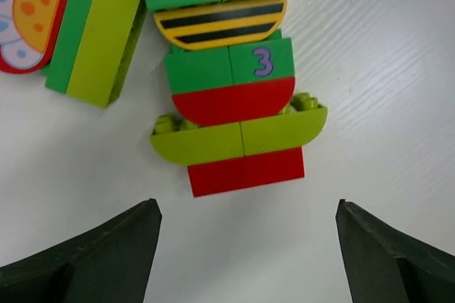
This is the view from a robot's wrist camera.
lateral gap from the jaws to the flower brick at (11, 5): left: 10.2cm
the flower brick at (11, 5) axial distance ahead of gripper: 7.1cm
